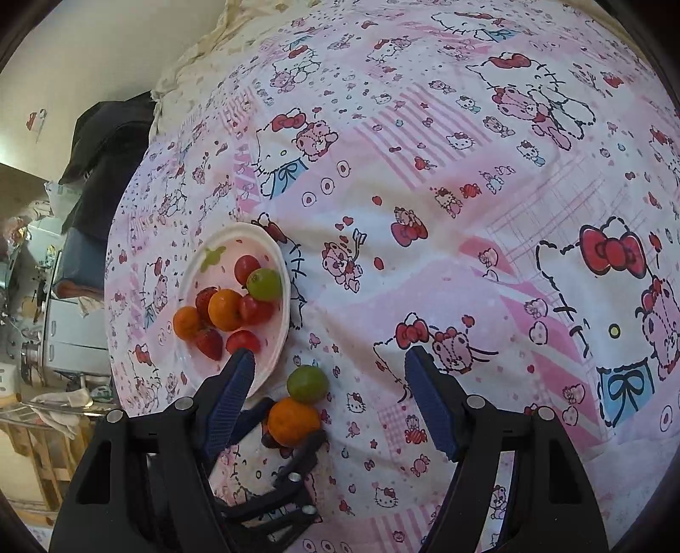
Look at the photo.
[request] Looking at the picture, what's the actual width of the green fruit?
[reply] I'd estimate 1.3in.
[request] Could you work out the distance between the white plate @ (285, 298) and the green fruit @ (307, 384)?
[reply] 3.0in or so.
